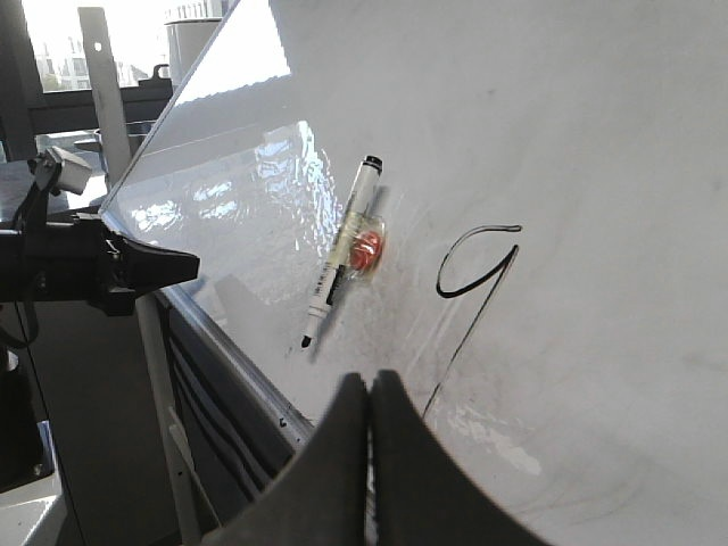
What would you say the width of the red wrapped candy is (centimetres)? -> 2.1
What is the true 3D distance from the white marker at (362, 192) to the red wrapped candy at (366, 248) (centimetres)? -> 3.9
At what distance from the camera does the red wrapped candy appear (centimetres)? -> 37.8
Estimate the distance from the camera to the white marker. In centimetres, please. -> 38.1
